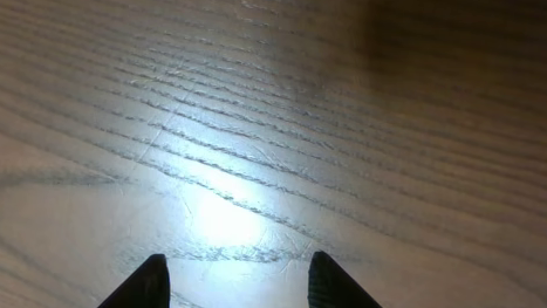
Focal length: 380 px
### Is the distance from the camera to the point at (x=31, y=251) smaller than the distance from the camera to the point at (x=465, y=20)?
no

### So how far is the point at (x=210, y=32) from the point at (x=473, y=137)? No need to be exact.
around 10 centimetres

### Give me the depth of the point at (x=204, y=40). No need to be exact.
around 14 centimetres

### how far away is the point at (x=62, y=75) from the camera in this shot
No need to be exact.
around 15 centimetres

